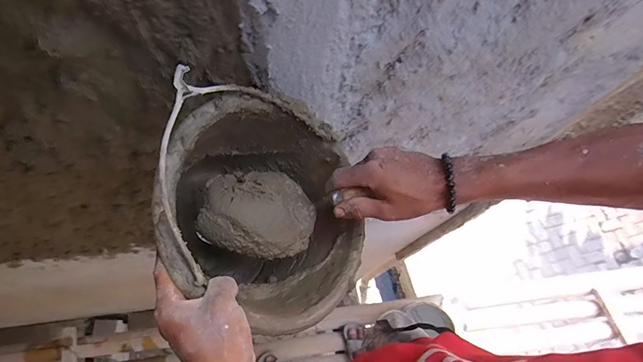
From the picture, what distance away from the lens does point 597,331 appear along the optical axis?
4.703ft

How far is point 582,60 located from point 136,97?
2.163ft

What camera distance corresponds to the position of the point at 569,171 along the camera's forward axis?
357mm

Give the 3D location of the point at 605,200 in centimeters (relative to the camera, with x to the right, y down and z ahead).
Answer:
(25.9, 2.0, 36.6)

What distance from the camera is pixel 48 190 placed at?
0.65 meters

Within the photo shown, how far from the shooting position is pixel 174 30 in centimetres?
38.2

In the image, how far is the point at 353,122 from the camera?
651 millimetres

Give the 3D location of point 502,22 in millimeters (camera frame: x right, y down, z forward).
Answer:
(220, -194, 491)

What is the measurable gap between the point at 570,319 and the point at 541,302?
0.11 metres

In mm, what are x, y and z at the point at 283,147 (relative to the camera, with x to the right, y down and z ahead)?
(-51, -41, 468)

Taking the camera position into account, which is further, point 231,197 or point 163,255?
point 231,197

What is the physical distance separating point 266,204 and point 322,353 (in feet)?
3.54

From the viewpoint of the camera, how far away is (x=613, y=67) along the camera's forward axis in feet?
2.12

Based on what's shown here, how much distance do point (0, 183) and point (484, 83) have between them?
0.83 meters

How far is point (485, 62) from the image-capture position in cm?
57.4

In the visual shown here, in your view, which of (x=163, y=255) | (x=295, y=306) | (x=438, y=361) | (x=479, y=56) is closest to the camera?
(x=163, y=255)

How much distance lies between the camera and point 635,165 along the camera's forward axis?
336mm

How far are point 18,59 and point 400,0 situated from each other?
0.42 metres

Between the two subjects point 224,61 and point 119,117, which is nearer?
point 224,61

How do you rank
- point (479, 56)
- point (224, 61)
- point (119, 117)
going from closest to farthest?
point (224, 61)
point (119, 117)
point (479, 56)

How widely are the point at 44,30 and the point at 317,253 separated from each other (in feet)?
1.24

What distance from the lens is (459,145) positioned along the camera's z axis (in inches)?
32.63
